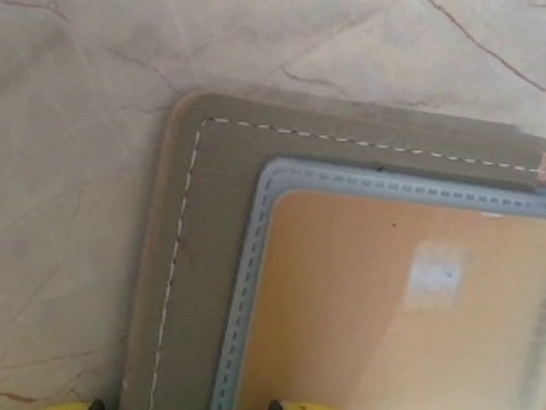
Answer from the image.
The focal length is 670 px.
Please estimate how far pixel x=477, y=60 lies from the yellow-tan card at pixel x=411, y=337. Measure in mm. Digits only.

42

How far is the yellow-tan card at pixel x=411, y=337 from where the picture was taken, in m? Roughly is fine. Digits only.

0.10

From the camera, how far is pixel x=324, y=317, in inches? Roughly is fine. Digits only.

4

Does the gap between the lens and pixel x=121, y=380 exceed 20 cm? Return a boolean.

false

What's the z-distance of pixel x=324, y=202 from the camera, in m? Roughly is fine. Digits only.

0.09

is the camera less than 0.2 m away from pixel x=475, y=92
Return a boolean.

true

